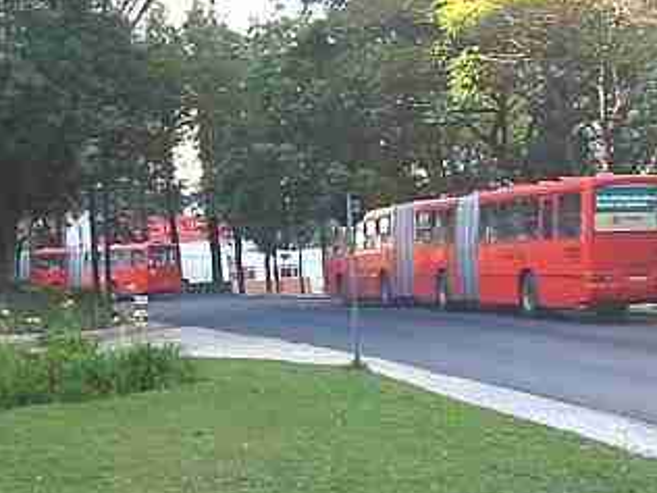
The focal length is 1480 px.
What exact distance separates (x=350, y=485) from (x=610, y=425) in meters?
4.71

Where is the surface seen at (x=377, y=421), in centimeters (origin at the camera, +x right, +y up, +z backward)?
(42, -150, -1283)

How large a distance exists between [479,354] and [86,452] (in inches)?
449

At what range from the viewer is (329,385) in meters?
15.9

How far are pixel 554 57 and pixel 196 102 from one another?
8565 mm

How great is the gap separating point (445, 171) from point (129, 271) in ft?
58.1

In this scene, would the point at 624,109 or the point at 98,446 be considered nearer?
the point at 98,446

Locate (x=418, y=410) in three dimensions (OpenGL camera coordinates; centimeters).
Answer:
(84, -152, -1376)

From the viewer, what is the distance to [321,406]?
1387cm

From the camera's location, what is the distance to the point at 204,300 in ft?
164

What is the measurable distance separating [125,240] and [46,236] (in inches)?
157

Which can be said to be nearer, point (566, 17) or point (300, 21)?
point (566, 17)

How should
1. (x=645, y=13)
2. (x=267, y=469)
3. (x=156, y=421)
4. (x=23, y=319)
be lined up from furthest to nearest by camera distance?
(x=645, y=13) → (x=23, y=319) → (x=156, y=421) → (x=267, y=469)

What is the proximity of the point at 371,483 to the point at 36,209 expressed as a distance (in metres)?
28.7

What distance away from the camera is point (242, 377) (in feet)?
54.1

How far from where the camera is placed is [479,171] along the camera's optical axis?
44.5 m

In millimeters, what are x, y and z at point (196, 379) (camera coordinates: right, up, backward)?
(-1437, -1447, -16158)

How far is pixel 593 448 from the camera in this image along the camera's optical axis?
37.7 ft

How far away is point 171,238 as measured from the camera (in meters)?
66.3

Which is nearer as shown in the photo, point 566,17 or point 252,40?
point 566,17

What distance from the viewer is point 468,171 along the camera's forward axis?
148 ft

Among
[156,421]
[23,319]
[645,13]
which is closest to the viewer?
[156,421]

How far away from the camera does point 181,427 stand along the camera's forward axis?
40.6 feet
